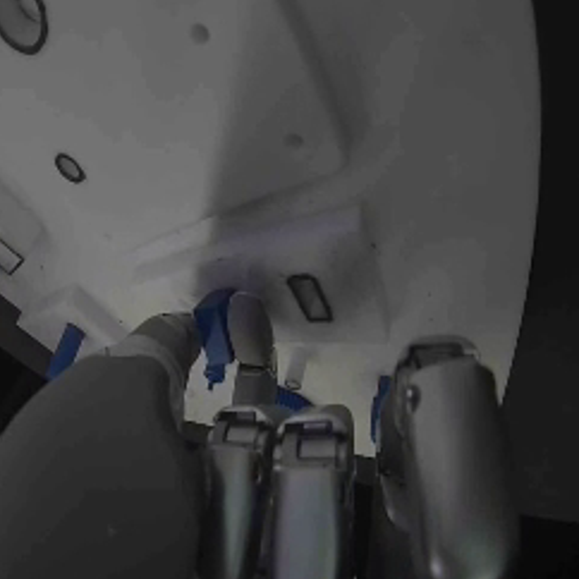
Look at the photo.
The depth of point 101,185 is 10.5 cm.
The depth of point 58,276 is 18.1 cm.
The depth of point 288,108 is 7.7 cm.
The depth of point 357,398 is 19.5 cm.
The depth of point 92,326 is 19.5 cm.
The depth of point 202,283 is 13.7 cm.
